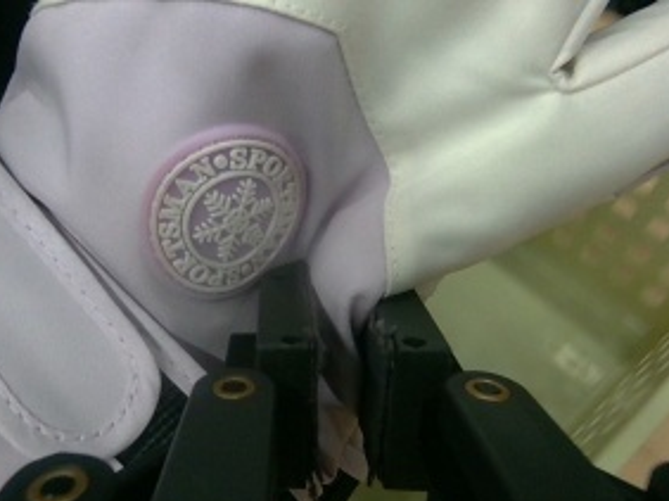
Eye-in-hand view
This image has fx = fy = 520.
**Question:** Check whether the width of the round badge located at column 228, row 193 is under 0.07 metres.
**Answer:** yep

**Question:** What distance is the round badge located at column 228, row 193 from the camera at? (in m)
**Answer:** 0.082 metres

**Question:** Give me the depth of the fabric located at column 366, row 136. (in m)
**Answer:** 0.085 metres

